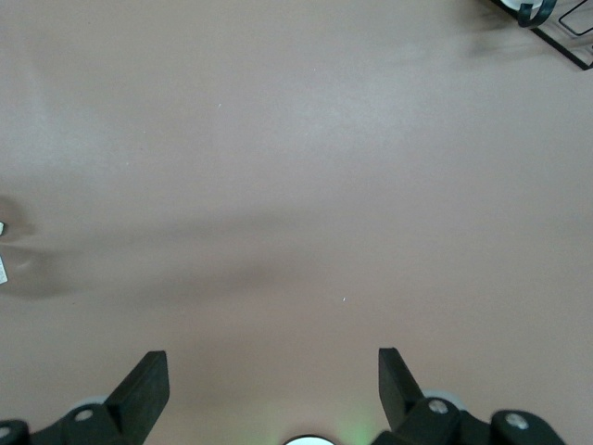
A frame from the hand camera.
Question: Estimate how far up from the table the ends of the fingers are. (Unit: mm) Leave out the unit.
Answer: 461

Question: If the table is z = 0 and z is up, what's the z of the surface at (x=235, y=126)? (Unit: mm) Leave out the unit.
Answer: 0

